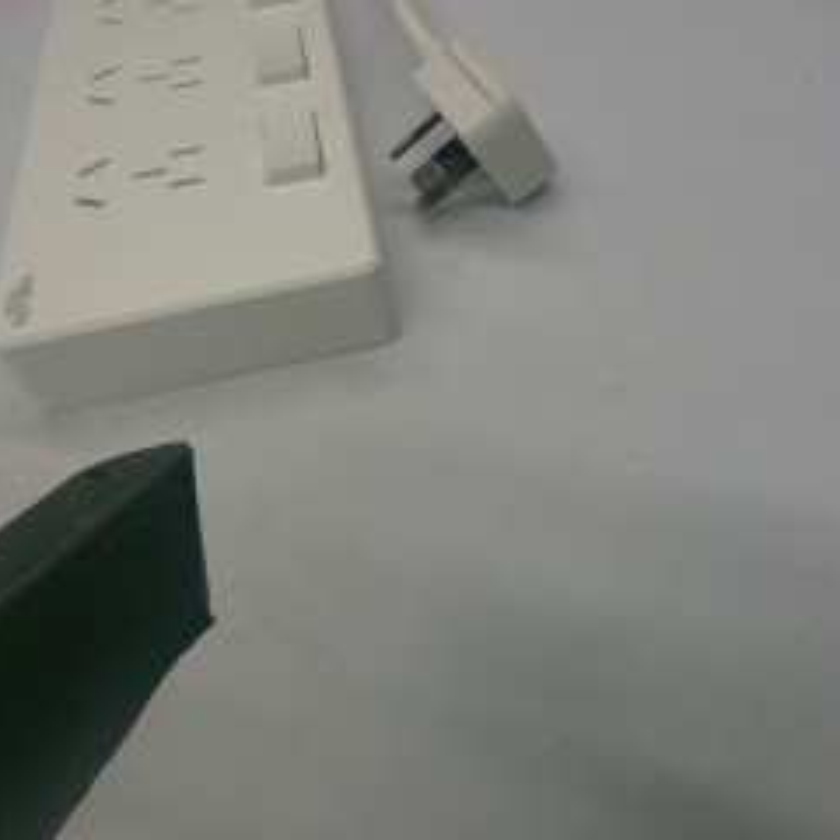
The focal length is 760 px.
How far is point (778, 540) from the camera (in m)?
0.15
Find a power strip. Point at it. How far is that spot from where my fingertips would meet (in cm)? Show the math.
Where the fingertips would meet: pixel (559, 463), depth ≈ 11.2 cm
Power strip: pixel (180, 194), depth ≈ 18.4 cm
Ahead = object depth − fingertip depth = 18.4 − 11.2 = 7.2 cm
Right of the fingertips ≈ -8.6 cm
Down from the fingertips ≈ -6.1 cm
Distance = √(ahead² + right² + down²) = √(7.2² + (-8.6)² + (-6.1)²) = 12.8 cm
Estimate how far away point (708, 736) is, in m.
0.13
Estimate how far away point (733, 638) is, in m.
0.14
